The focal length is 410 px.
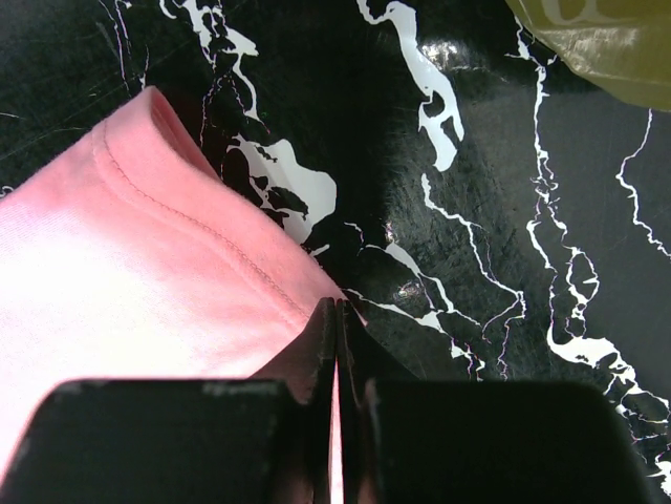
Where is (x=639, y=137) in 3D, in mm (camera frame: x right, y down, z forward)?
(100, -40, 135)

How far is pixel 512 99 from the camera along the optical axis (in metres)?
0.13

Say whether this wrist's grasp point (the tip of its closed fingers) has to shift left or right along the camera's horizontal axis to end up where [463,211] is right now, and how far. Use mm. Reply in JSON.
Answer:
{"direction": "right", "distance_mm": 45}

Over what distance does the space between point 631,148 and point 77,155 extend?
7.06 inches

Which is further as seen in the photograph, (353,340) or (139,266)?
(139,266)

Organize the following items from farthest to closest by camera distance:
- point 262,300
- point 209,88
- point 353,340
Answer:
point 262,300
point 209,88
point 353,340

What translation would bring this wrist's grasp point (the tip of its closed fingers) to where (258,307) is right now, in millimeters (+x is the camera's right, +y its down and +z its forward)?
(-28, -1, 1)

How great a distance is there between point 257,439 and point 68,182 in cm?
12.8

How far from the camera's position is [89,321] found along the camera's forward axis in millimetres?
153

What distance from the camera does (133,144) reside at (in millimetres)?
117

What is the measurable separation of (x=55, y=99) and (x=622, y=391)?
9.79 inches

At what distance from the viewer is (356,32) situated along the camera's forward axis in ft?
0.39

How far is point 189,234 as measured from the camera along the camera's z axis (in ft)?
0.44

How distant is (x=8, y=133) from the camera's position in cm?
12.8

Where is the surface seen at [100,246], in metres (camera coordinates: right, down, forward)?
(-0.080, -0.003, 0.136)

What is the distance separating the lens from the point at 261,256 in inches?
5.48

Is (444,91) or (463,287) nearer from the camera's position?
(444,91)

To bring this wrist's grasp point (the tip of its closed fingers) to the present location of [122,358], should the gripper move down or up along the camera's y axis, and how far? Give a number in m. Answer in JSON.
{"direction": "down", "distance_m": 0.021}

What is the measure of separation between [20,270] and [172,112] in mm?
79

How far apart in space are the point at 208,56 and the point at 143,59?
19 millimetres

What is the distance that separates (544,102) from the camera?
12.9cm

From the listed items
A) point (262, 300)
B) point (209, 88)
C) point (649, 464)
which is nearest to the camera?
point (209, 88)

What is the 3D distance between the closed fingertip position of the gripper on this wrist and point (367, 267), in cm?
2.0

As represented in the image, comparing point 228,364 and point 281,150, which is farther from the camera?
point 228,364

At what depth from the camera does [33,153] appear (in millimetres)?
130

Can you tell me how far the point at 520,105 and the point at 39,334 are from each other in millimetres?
191

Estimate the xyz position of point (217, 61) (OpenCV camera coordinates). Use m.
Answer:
(-0.036, -0.058, 0.121)
